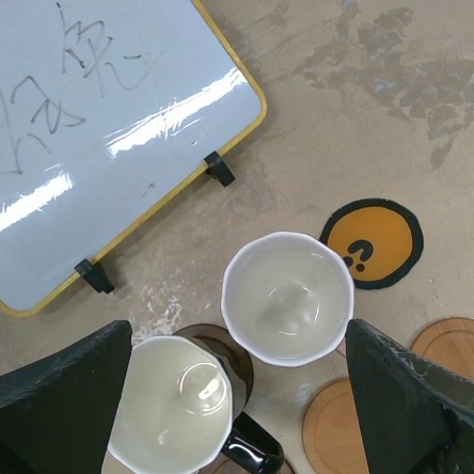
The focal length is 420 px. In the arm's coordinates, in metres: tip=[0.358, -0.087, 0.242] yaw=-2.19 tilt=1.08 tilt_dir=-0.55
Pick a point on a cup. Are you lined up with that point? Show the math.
Cup: pixel (287, 287)
Spot straight below the gripper: (275, 346)
Gap right in the picture ≈ 0.005 m
Gap up in the picture ≈ 0.054 m
Picture right, in the arm's axes = (cos(yaw), sin(yaw)) = (cos(-2.19), sin(-2.19)) = (-0.580, -0.814)
Picture up, in the arm's axes = (-sin(yaw), cos(yaw)) = (0.814, -0.580)
Move = gap right × picture right + gap up × picture up = 0.005 × (-0.580, -0.814) + 0.054 × (0.814, -0.580) = (0.041, -0.035) m
Goal = tip + move = (0.358, -0.087) + (0.041, -0.035) = (0.399, -0.122) m
Distance to move = √(0.041² + (-0.035)²) = 0.054 m
Lined up (within 0.02 m)? 0.054 ≥ 0.02, so no
